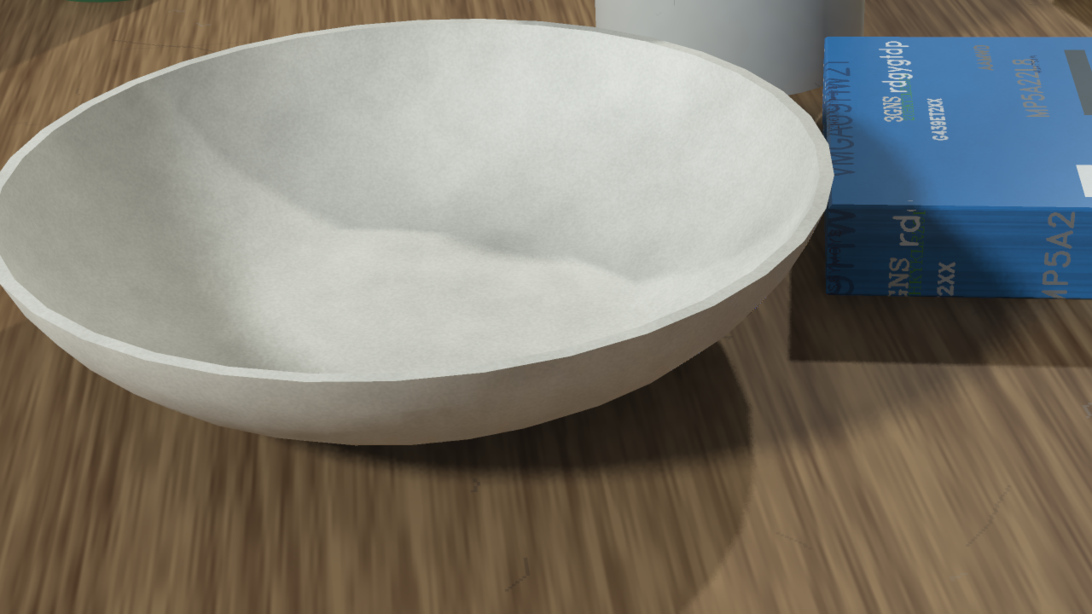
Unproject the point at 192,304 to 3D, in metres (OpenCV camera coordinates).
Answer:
(-0.082, -0.001, 0.447)

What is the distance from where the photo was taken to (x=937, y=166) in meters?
0.455

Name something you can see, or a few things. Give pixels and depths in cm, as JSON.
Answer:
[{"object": "bowl", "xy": [410, 225], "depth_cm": 48.3}]

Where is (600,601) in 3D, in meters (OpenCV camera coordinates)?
(0.010, 0.054, 0.353)

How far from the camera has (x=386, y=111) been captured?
501 mm

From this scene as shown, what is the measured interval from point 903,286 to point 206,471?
16.4cm

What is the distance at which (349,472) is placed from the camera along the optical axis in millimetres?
394

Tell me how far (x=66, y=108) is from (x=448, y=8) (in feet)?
0.433

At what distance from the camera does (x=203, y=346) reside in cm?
43.3

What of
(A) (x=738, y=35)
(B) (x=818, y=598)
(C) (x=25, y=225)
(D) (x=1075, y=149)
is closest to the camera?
(B) (x=818, y=598)

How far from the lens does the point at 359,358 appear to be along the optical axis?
1.397 ft

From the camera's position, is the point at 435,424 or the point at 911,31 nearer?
the point at 435,424

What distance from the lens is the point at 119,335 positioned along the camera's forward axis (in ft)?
1.375

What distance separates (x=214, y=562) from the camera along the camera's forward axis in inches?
14.50

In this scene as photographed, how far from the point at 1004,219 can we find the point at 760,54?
131 mm

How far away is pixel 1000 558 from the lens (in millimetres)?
359

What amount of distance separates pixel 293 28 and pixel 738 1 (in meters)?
0.158

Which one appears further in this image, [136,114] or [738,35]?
[738,35]
